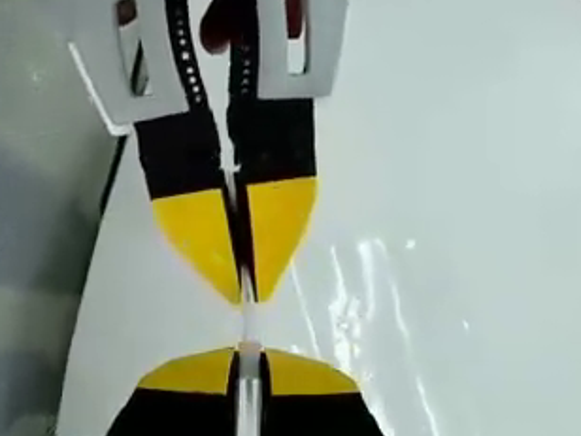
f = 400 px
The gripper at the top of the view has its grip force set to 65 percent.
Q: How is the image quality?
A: The image is somewhat blurry, with bright glare on the white surface.
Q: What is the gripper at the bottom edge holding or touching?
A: A thin, pale rod-like object
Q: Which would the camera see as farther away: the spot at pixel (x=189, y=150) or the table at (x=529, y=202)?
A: The table at (x=529, y=202) is deeper.
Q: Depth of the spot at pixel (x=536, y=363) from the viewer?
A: It's about 25.5 cm away.
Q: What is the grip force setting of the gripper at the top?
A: 65 percent
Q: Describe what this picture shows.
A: Two yellow-and-black-tipped grippers face each other over a glossy white surface, with a thin, pale rod-like object between them.
